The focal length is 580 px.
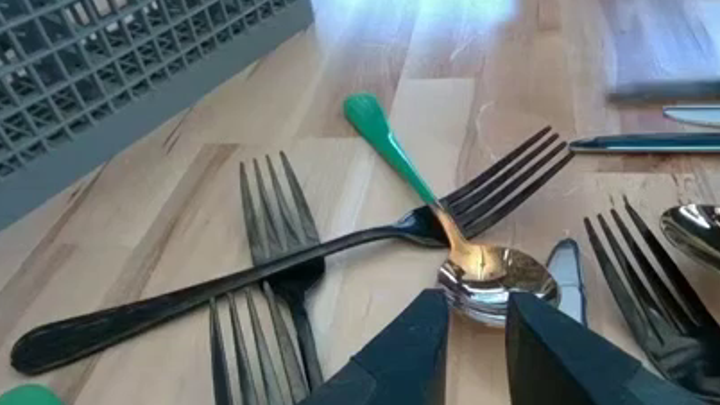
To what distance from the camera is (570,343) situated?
78mm

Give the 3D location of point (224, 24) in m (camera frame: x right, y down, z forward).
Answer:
(-0.074, -0.100, 0.337)

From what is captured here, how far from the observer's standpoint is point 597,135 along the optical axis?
0.825 ft

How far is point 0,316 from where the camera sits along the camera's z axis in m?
0.231

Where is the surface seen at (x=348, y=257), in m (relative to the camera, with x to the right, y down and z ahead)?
(-0.004, 0.021, 0.223)

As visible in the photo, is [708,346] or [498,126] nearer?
[708,346]

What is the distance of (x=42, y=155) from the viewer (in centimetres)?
27.9

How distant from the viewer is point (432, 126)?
0.280m

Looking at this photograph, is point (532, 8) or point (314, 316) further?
point (532, 8)

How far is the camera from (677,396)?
0.062 m

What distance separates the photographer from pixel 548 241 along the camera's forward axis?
210mm

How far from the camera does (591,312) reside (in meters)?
0.182

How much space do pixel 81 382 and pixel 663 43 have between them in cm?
31.4

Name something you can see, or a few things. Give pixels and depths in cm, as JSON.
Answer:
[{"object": "gold spoon", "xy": [493, 273], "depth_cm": 18.5}]

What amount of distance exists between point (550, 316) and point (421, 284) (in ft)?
0.394

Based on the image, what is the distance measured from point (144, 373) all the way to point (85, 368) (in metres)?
0.023

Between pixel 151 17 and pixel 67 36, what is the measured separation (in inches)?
2.03

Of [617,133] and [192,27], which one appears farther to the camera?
[192,27]
